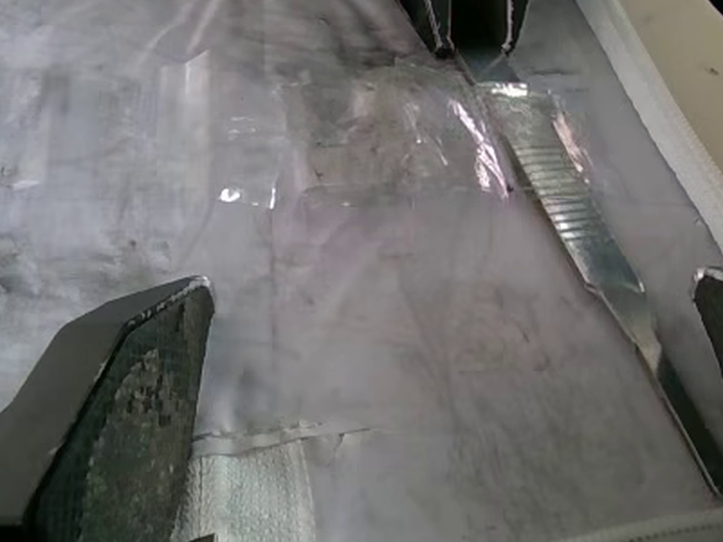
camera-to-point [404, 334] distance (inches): 3.9
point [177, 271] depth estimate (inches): 4.0
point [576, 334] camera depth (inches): 4.0
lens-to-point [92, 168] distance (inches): 4.4
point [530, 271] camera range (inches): 4.2
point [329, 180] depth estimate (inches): 4.5
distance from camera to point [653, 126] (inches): 5.0
